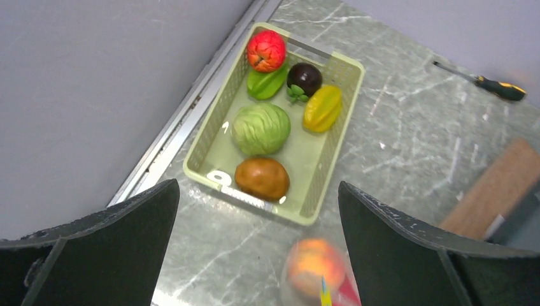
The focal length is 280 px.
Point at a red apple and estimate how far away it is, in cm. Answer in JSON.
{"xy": [267, 49], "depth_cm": 44.4}
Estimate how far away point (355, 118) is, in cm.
54.3
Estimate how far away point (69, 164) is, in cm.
35.0
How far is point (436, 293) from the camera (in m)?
0.063
